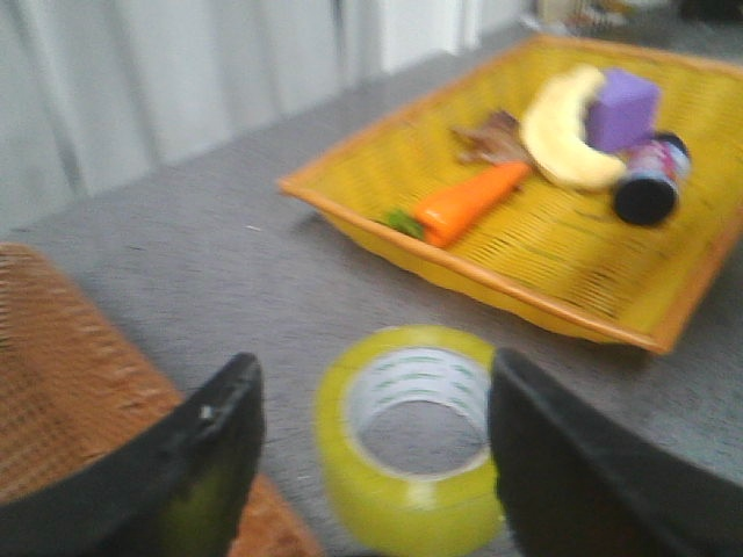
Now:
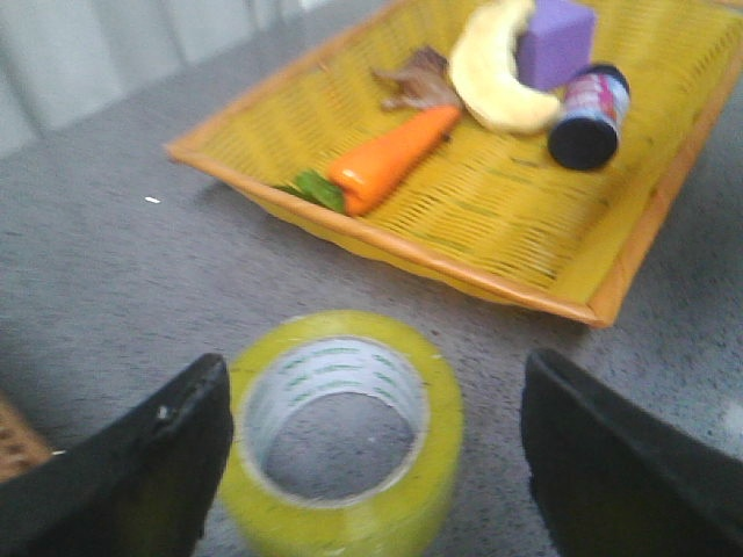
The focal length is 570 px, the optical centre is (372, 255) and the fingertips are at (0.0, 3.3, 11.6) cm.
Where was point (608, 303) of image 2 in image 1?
[667, 334]
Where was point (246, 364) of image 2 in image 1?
[347, 362]
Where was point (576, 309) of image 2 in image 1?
[636, 335]
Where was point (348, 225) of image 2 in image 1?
[434, 253]
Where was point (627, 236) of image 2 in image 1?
[684, 283]
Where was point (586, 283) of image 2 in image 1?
[646, 318]
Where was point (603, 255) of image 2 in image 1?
[661, 298]
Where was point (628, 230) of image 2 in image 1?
[685, 278]
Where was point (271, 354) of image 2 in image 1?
[367, 355]
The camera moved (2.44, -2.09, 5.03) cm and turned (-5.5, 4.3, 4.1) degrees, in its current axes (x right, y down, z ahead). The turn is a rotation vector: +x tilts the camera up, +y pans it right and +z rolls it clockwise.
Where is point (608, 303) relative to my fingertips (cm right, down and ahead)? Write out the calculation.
Match in image 1: (667, 334)
Lens distortion: small
Without the rotation = (667, 334) rotated by (5.5, -4.3, -4.1) degrees = (616, 258)
Parallax in y = 258 − 303 = -45 px
Pixels from centre = 258 − 255 = 3 px
Depth = (focal length × move down − pixels from centre × move ahead) / parallax = (570 × (-2.09) − 3 × 5.03) / (-45) = (-1191.3 − 15.09) / (-45) = -1206.39 / (-45) = 26.8 cm
Right of the camera = (x − centre x) × depth / focal length = (608 − 372) × 26.8 / 570 = 11.1 cm
Down from the camera = (y − centre y) × depth / focal length = (303 − 255) × 26.8 / 570 = 2.3 cm
From the fingertips = (right, down, depth) − fingertips = (11.1, 2.3, 26.8) − (0.0, 3.3, 11.6) = (11.1, -1.0, 15.2) cm
Between the fingers? no
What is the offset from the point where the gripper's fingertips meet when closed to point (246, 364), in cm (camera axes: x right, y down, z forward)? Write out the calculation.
Match in image 1: (347, 362)
Lens distortion: small
Without the rotation = (347, 362) rotated by (5.5, -4.3, -4.1) degrees = (310, 310)
Parallax in x = 310 − 246 = 64 px
Pixels from centre = 310 − 372 = -62 px
Depth = (focal length × move right − pixels from centre × move ahead) / parallax = (570 × 2.44 − (-62) × 5.03) / 64 = (1390.8 − (-311.86)) / 64 = 1702.66 / 64 = 26.6 cm
Right of the camera = (x − centre x) × depth / focal length = (246 − 372) × 26.6 / 570 = -5.9 cm
Down from the camera = (y − centre y) × depth / focal length = (364 − 255) × 26.6 / 570 = 5.1 cm
From the fingertips = (right, down, depth) − fingertips = (-5.9, 5.1, 26.6) − (0.0, 3.3, 11.6) = (-5.9, 1.8, 15.0) cm
Between the fingers? no
